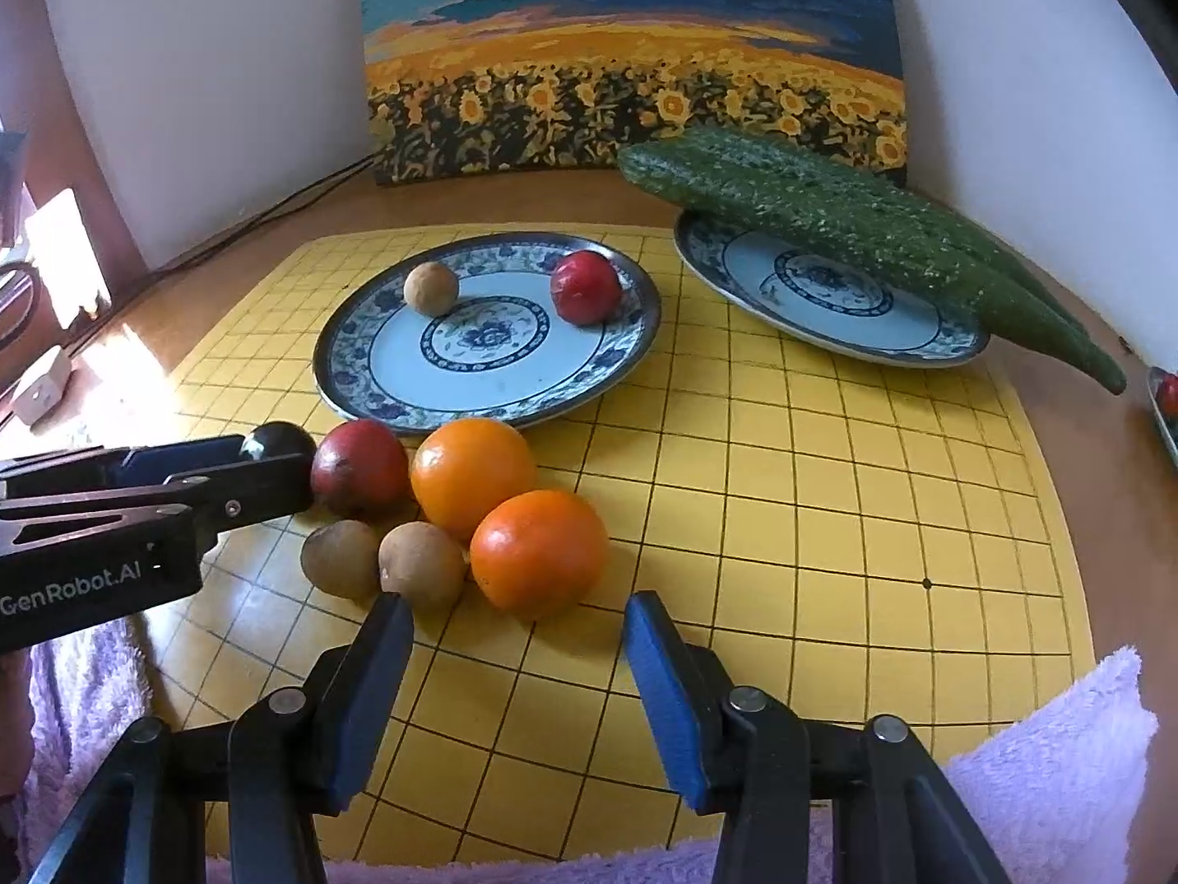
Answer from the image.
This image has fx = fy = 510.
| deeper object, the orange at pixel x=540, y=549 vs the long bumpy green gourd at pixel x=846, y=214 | The long bumpy green gourd |
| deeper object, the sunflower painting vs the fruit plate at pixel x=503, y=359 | The sunflower painting |
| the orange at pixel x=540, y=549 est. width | 1.3 in |
